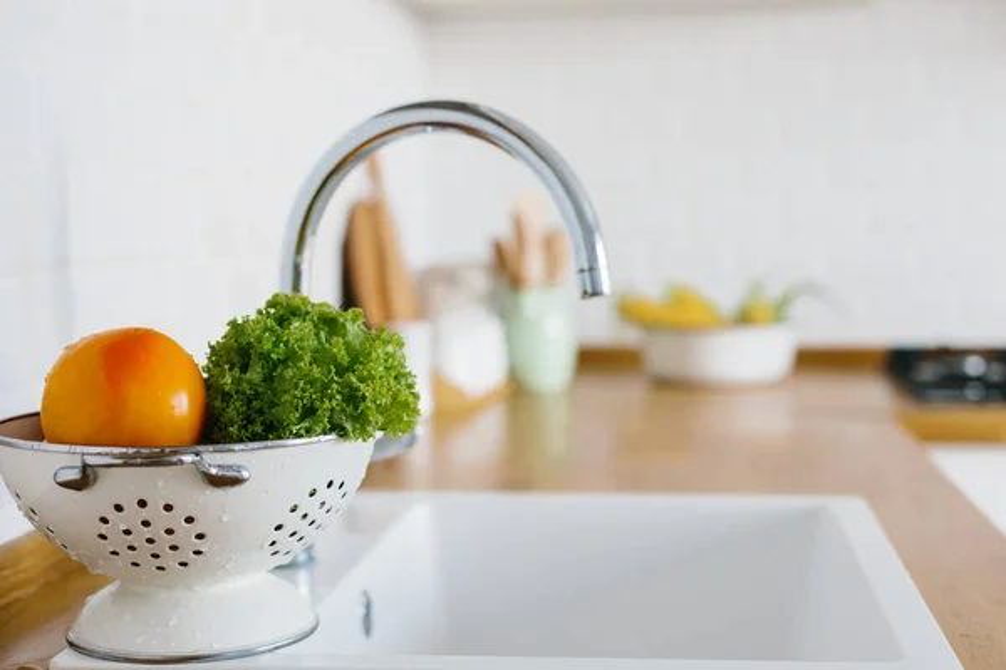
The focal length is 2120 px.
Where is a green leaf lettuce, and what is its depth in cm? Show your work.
Location: (307, 376)
Edge pixels: (203, 372), (414, 381)
Span in pixels = √((414 − 203)² + (381 − 372)²) = 211 px
Real span ≈ 12.8 cm
Distance from the camera = focal length × real span / span in pixels = 2120 × 12.8 / 211 = 128.6 cm
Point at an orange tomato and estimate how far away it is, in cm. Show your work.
Location: (124, 392)
Edge pixels: (42, 394), (205, 389)
Span in pixels = √((205 − 42)² + (394 − 389)²) = 163 px
Real span ≈ 9.6 cm
Distance from the camera = focal length × real span / span in pixels = 2120 × 9.6 / 163 = 124.9 cm
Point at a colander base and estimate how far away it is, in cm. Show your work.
Location: (191, 622)
Edge pixels: (67, 635), (316, 615)
Span in pixels = √((316 − 67)² + (635 − 615)²) = 250 px
Real span ≈ 15.1 cm
Distance from the camera = focal length × real span / span in pixels = 2120 × 15.1 / 250 = 128.0 cm
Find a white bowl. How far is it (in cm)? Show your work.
Location: (720, 354)
Edge pixels: (643, 357), (795, 352)
Span in pixels = √((795 − 643)² + (357 − 352)²) = 152 px
Real span ≈ 21.0 cm
Distance from the camera = focal length × real span / span in pixels = 2120 × 21.0 / 152 = 292.9 cm
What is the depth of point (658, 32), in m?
3.24
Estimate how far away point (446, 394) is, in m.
2.60
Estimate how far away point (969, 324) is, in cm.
321.9
